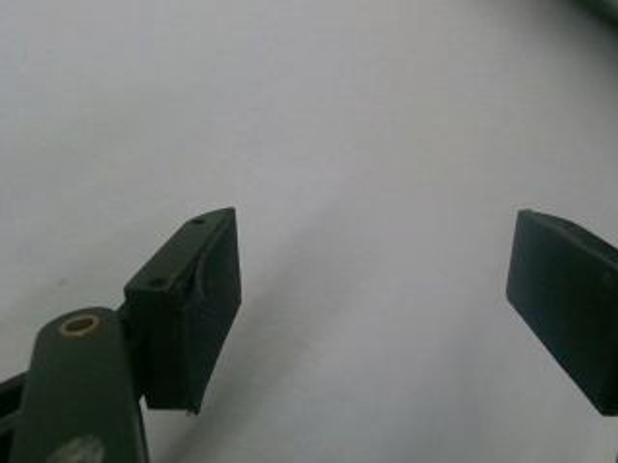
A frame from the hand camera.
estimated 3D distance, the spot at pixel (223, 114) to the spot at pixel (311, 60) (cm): 5.9
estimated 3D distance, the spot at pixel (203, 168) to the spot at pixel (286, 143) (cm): 3.7
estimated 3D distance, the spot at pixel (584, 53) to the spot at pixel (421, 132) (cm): 17.5
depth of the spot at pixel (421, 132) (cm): 20.3
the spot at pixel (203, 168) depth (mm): 163
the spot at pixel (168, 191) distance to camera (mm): 155
